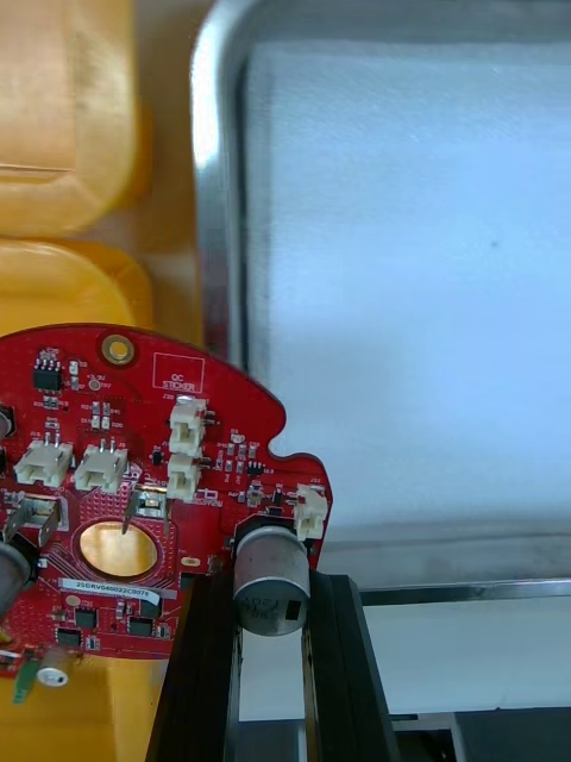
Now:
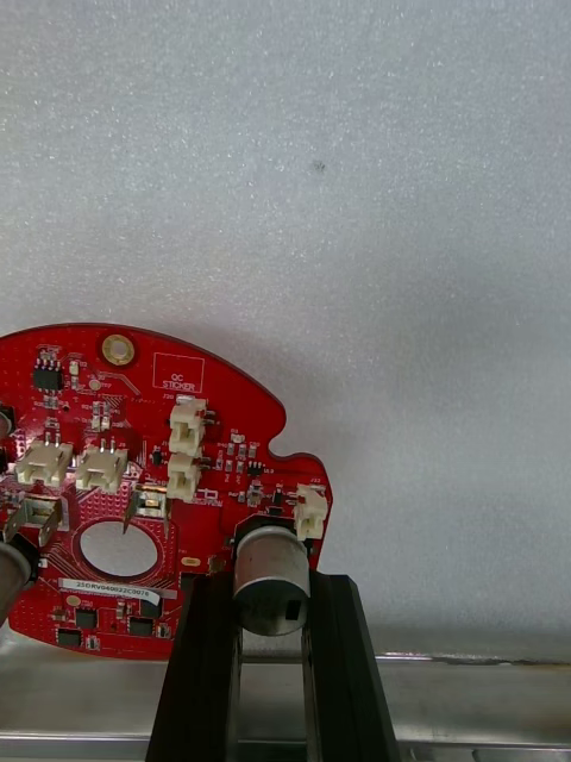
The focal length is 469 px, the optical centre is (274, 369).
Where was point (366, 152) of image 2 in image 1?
[518, 236]
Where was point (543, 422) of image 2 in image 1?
out of view
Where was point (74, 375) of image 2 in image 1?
moved
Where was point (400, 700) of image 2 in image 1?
[538, 560]
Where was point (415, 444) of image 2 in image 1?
[541, 397]
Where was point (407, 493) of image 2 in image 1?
[536, 428]
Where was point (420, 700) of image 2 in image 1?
[551, 559]
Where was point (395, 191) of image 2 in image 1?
[533, 255]
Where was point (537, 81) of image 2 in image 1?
out of view
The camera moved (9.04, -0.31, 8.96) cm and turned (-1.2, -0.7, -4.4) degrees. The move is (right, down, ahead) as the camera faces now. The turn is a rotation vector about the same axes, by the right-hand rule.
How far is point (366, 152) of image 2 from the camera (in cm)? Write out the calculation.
Same point in image 1: (518, 236)
Lens distortion: small
Corrected for the turn = (518, 236) rotated by (1.2, 0.7, 4.4) degrees = (537, 244)
Parallax in x = 537 - 366 = 171 px
Pixels from centre = 537 - 274 = 263 px
Depth = (focal length * move right - pixels from centre * move ahead) / parallax = (469 * 9.04 - 263 * 8.96) / 171 = (4239.76 - 2356.48) / 171 = 1883.28 / 171 = 11.0 cm
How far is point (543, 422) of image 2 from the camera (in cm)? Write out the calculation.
Same point in image 1: out of view, so can't triangulate
Depth ~ 13.2 cm
